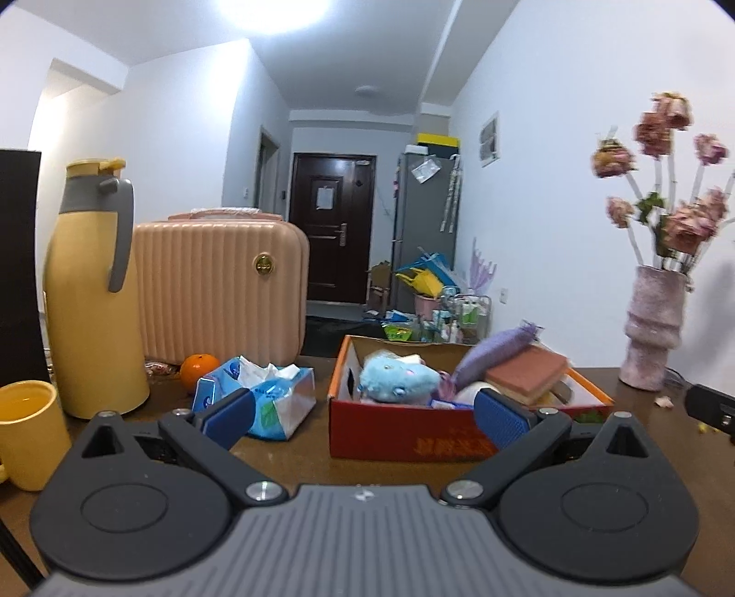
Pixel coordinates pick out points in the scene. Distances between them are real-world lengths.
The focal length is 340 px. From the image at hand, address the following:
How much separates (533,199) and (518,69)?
861 mm

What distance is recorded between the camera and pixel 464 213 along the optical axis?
274.9 centimetres

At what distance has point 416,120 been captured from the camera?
3679mm

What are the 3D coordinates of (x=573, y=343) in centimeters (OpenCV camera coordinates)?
(78.1, 13.8, 112.7)

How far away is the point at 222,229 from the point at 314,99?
4.177m

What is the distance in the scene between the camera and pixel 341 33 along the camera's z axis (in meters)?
2.188

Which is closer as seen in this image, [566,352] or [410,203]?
[566,352]

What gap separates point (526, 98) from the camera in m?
1.462

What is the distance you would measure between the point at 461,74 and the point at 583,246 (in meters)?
2.338

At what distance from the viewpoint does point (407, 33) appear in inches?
83.67

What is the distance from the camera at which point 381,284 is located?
388.4 centimetres

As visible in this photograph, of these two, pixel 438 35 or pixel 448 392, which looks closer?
pixel 448 392

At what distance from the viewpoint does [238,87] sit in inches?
89.92

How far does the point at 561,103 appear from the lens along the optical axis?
1.129 m

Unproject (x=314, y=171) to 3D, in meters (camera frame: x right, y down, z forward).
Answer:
(-0.708, -1.862, 4.464)

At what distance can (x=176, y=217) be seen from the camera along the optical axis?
0.520 metres

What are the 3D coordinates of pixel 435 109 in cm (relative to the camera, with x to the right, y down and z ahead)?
(76.8, -217.7, 330.5)

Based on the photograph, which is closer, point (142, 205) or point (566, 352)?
point (566, 352)

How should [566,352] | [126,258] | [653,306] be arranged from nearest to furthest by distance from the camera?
[126,258] → [653,306] → [566,352]

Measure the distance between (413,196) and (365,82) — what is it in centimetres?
156.2

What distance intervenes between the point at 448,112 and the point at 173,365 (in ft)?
12.370

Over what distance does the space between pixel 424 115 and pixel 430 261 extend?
6.396 feet

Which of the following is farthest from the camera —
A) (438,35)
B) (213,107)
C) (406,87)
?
(406,87)
